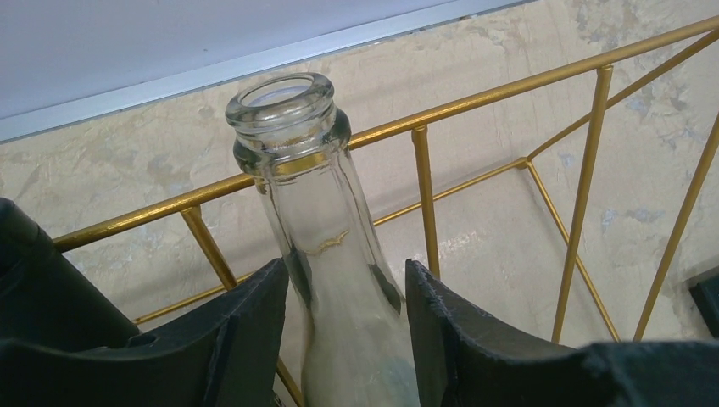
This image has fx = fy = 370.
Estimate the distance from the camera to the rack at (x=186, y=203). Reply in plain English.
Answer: 11.6 cm.
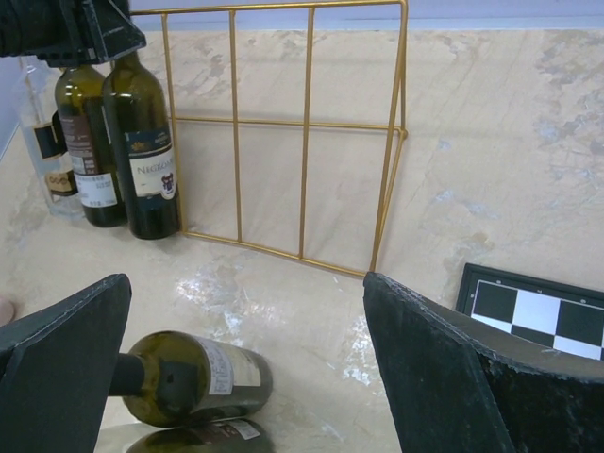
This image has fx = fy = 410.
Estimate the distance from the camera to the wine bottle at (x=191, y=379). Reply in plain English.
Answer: 30.5 cm.
